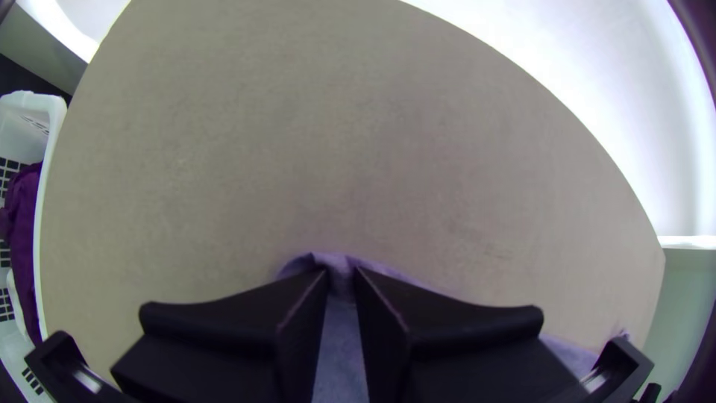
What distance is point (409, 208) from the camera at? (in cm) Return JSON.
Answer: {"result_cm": 12.3}
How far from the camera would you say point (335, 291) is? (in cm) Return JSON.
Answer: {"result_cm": 11.6}
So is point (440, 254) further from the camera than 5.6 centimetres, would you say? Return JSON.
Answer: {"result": true}
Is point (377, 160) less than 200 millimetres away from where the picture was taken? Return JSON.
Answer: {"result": true}
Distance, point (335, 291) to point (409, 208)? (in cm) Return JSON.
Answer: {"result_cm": 5.4}
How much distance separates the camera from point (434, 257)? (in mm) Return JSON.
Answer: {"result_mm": 124}
